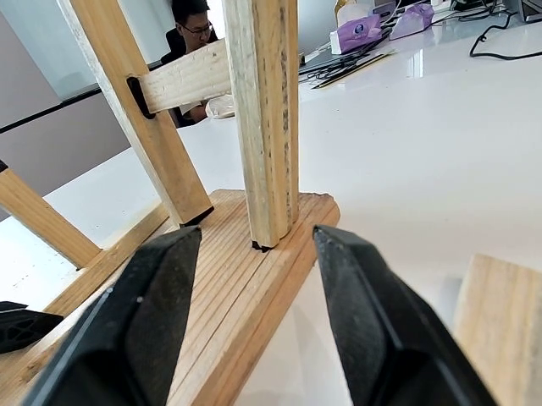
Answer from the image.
The spot at pixel <496, 63> from the spot at pixel <251, 337>, distance in inches?
17.2

The spot at pixel <412, 293> from the spot at pixel <494, 359>, distance in inches?
2.4

The spot at pixel <332, 315> from the spot at pixel <154, 126>, distance in inches?
7.3

